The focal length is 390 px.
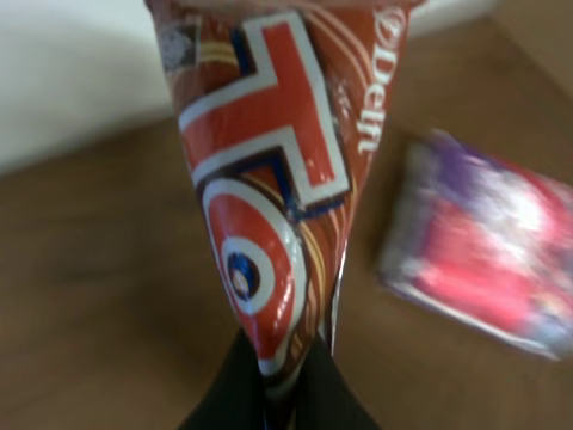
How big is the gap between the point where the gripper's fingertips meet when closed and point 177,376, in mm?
170

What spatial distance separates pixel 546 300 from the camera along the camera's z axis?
0.858ft

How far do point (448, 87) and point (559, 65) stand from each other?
0.513ft

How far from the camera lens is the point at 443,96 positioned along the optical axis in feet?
1.34

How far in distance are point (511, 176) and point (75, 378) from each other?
1.075 ft

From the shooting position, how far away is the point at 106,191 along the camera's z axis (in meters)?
0.28

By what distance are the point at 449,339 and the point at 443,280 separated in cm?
5.7

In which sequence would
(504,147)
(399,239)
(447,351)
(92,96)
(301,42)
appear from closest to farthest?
1. (301,42)
2. (92,96)
3. (447,351)
4. (399,239)
5. (504,147)

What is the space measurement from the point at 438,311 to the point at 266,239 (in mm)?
261

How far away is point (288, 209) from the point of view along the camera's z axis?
7.2 centimetres

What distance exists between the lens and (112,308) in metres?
0.25

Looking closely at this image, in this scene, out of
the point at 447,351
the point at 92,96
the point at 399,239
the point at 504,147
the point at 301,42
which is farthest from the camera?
the point at 504,147

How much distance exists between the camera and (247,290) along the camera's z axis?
0.240ft

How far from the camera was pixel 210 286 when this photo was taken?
26.7 centimetres

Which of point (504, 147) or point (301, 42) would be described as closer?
point (301, 42)

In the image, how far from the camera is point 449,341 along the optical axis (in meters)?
0.29

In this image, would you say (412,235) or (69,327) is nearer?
(69,327)

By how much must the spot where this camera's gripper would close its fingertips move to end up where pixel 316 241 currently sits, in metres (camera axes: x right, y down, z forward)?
(0.009, -0.029, -0.019)

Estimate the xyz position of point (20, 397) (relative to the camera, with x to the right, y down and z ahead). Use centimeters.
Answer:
(-15.2, 10.4, 21.4)

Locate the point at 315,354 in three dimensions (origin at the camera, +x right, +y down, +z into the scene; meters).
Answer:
(0.006, 0.027, 0.074)

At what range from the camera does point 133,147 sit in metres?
0.30

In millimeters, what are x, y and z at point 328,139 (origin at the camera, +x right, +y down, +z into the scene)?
(8, -14, 74)

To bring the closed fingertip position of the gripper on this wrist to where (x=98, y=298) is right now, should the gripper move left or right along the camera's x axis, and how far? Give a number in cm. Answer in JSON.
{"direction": "left", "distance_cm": 11.9}

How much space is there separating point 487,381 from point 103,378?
0.26 meters

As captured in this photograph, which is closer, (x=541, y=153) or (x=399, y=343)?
(x=399, y=343)

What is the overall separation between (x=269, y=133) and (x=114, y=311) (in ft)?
0.72

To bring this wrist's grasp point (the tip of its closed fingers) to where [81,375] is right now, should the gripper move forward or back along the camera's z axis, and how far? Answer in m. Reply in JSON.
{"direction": "forward", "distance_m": 0.131}
